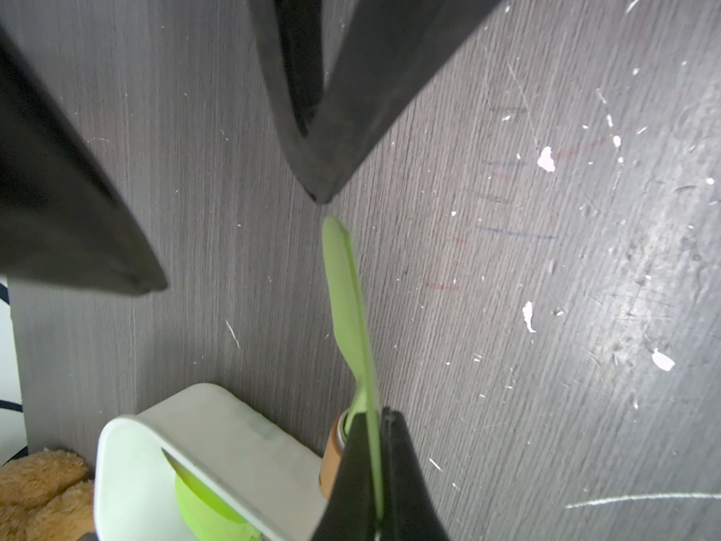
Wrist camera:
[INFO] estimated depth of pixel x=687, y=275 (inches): 5.1
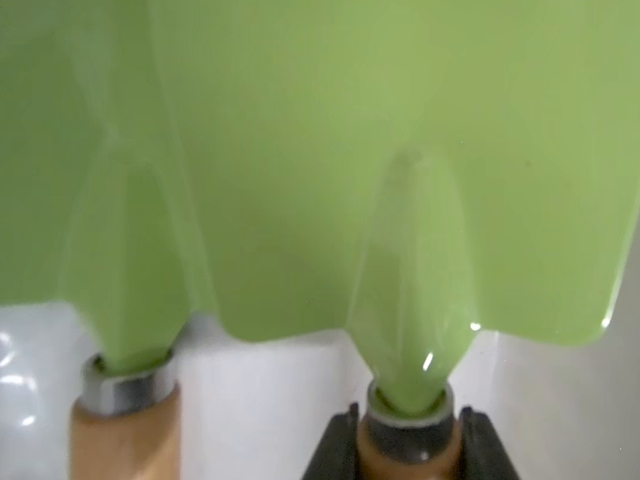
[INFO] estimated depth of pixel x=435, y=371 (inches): 2.7
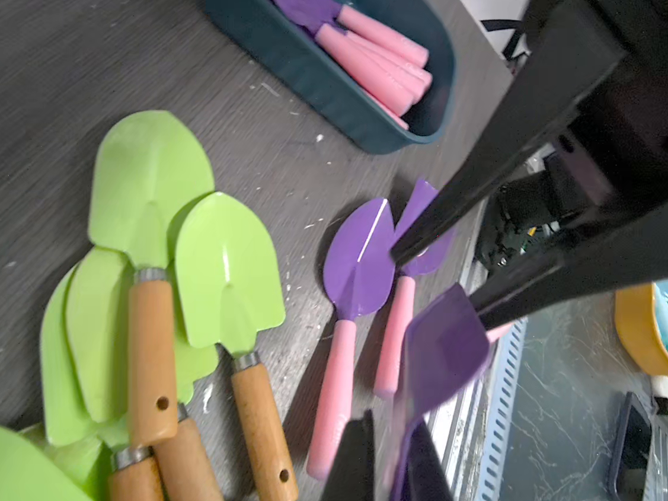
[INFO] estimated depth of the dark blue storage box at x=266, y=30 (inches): 11.4
